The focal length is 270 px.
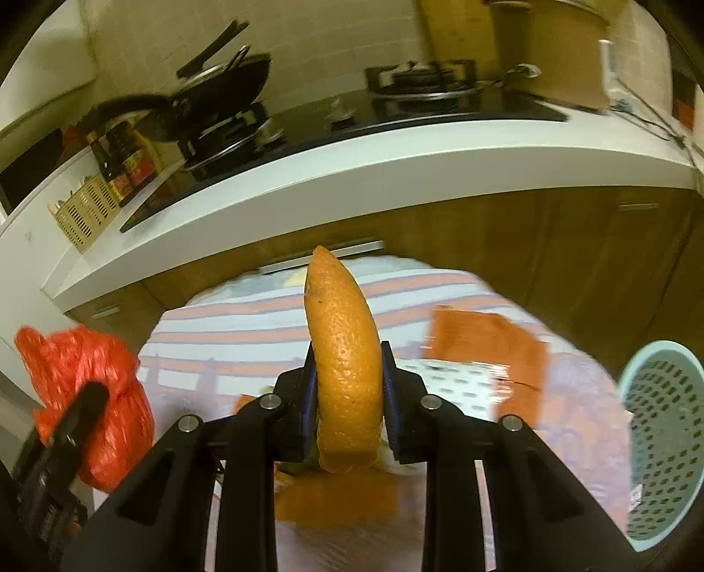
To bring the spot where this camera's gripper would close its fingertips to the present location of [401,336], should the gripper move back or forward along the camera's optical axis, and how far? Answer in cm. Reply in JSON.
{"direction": "forward", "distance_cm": 9.1}

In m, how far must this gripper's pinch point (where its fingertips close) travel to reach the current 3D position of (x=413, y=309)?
0.116

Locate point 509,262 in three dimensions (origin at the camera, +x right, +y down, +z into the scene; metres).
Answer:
(0.216, -0.032, 0.324)

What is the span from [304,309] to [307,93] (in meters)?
0.668

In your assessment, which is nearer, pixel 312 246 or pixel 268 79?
pixel 312 246

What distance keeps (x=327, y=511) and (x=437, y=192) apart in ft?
0.880

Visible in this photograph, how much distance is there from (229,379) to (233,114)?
46.5 cm

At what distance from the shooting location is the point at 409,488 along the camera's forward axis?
0.468 ft

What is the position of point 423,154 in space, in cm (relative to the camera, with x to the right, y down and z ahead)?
(6.1, -11.3, 20.7)

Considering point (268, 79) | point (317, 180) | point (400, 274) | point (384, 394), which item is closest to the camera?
point (384, 394)

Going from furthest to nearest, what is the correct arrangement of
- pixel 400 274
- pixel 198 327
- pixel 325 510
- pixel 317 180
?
pixel 198 327 > pixel 400 274 > pixel 317 180 > pixel 325 510

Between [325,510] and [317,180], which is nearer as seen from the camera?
[325,510]

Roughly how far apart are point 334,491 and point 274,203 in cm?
23.8

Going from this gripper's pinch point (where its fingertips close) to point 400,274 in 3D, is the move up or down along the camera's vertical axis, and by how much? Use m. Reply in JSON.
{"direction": "up", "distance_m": 0.047}

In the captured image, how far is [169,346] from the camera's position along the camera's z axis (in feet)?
0.899

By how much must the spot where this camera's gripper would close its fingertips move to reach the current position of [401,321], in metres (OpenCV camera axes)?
(0.042, -0.006, 0.099)

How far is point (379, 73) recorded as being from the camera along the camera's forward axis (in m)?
0.388

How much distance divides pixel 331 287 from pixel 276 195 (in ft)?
0.542

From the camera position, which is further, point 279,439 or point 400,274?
point 400,274

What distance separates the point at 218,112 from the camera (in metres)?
0.361

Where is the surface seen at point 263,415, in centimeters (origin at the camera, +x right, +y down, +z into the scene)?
(-2.6, 3.8, 7.0)

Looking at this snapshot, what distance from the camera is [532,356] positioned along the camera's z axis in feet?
0.546

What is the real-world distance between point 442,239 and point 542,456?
27.3 centimetres

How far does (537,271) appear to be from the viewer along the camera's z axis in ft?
1.110

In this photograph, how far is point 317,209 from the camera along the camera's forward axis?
9.68 inches

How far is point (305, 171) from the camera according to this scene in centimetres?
23.6

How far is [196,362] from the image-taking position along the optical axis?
0.830ft
